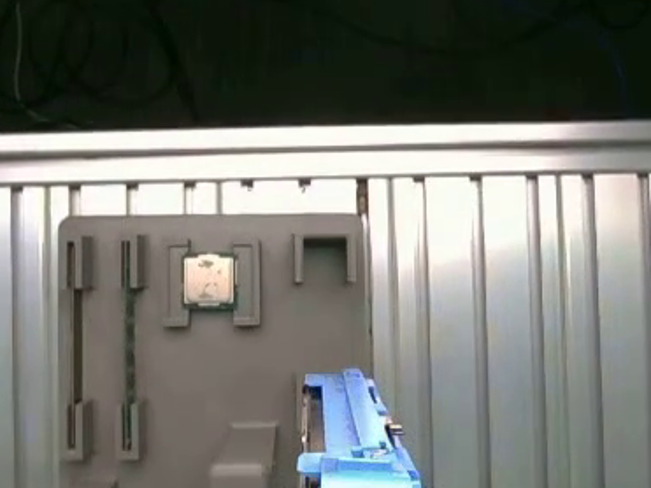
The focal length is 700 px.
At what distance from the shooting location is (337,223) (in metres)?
0.478

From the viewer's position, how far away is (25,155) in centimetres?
48.0

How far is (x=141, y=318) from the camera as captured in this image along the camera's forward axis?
46.6cm

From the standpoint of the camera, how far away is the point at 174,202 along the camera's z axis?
1.576 ft

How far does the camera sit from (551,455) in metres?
0.481

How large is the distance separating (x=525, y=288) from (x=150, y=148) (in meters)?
0.280

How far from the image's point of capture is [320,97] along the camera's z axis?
1332 mm

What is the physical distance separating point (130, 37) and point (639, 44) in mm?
991

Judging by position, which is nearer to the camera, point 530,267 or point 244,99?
point 530,267

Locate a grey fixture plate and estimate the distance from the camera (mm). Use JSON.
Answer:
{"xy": [162, 404], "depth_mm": 464}

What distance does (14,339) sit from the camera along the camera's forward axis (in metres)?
0.473

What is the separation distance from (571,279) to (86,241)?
0.334 m

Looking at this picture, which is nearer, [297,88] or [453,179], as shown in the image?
[453,179]

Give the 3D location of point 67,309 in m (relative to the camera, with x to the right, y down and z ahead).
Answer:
(-0.170, 0.043, 0.453)

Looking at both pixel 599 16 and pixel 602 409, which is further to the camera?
pixel 599 16

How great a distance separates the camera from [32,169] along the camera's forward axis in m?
0.479

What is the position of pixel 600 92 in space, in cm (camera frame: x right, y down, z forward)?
(53.8, -29.6, 135.9)

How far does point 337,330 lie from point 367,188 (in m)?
0.102
